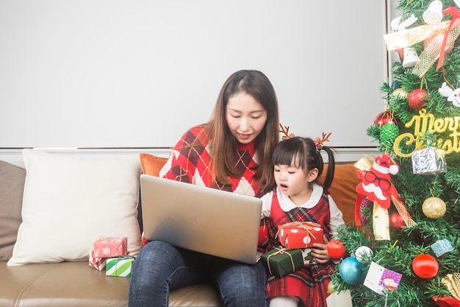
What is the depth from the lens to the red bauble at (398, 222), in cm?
109.5
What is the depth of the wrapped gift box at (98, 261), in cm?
150.0
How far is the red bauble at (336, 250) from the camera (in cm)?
121.2
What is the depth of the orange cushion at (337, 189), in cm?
175.8
